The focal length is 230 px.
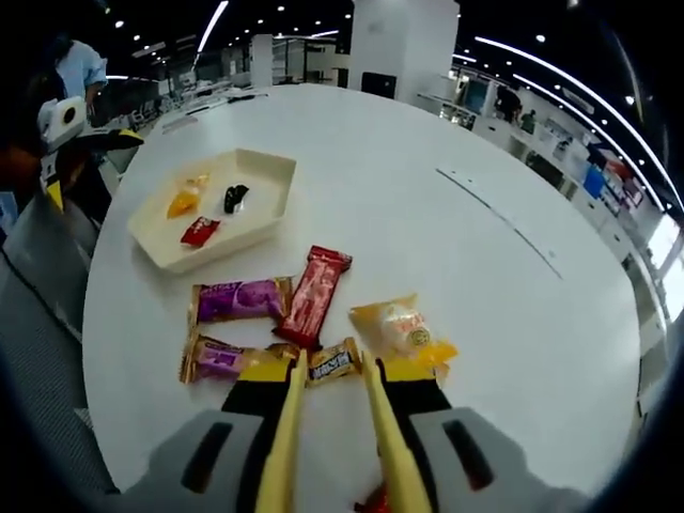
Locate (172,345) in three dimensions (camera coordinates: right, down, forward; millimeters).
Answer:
(-130, 66, 133)

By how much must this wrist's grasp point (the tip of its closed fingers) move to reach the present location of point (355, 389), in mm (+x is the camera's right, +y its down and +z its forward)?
(0, 28, 2)

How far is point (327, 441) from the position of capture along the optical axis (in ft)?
0.347

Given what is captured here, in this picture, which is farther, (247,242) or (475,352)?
(247,242)

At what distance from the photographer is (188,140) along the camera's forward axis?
1.414ft

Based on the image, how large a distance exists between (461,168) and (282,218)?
395 millimetres

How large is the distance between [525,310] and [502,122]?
2.532 m

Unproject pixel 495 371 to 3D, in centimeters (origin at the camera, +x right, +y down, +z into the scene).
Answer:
(13.0, 9.1, 13.5)

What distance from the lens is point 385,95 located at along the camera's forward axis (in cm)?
209.2

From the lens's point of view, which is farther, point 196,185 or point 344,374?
point 196,185

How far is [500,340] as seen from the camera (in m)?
0.154

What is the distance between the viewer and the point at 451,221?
0.837 feet

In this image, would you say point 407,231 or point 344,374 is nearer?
point 344,374

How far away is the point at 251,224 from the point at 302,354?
151 mm

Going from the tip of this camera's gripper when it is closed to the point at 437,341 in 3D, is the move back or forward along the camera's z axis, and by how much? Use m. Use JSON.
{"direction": "forward", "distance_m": 0.027}

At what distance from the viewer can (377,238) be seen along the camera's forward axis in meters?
0.223

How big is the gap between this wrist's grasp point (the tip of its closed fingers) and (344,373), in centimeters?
1.9

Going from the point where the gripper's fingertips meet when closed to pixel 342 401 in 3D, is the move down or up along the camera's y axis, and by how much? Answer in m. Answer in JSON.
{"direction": "down", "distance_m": 0.034}

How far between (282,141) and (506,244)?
0.424 metres

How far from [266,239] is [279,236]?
0.013 m

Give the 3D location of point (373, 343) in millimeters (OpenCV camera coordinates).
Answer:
(25, 56, 145)

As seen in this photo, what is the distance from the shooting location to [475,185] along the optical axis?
0.339 meters

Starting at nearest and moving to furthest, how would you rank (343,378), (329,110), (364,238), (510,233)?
1. (343,378)
2. (364,238)
3. (510,233)
4. (329,110)

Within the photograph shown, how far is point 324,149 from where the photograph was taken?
0.367 meters

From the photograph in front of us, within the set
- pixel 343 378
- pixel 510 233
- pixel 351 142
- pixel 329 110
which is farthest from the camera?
pixel 329 110

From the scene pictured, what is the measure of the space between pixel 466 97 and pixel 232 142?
2414mm

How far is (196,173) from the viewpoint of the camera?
10.38 inches
